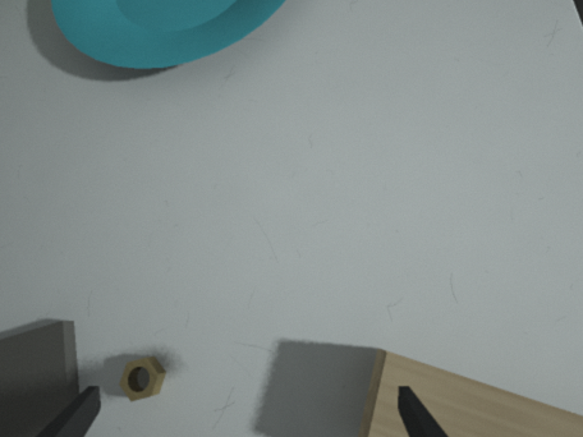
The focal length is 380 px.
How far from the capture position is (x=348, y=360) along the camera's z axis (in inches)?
6.44

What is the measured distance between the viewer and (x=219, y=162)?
0.197 metres

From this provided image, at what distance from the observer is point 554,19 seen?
0.200 meters

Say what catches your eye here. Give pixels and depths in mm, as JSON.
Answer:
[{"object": "nut", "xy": [132, 381], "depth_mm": 165}]

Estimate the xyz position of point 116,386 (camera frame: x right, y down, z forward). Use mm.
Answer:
(-81, 77, 170)

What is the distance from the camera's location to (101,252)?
0.622ft

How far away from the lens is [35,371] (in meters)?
0.167

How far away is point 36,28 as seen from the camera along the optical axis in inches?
9.52

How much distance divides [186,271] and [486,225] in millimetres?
140

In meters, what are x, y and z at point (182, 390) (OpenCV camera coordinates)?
(-0.049, 0.076, 0.167)

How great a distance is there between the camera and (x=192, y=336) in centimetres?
17.3

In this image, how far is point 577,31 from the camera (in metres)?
0.197
